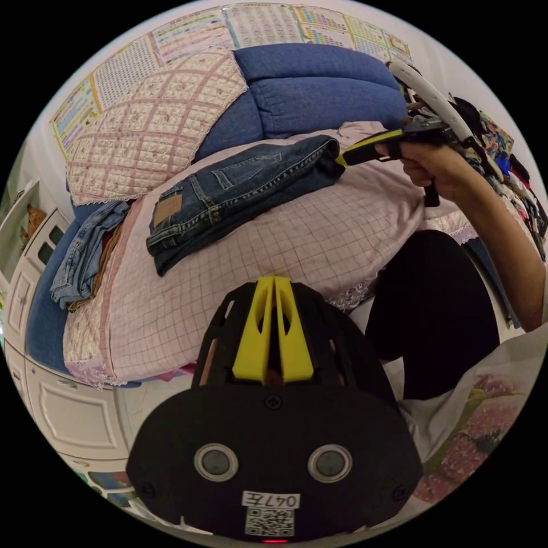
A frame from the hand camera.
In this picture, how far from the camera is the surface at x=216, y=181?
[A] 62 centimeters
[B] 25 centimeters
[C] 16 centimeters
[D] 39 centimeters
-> D
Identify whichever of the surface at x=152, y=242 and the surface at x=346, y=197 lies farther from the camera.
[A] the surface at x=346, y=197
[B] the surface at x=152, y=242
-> A
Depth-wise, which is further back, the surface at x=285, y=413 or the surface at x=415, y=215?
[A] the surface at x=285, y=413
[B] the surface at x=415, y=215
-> B
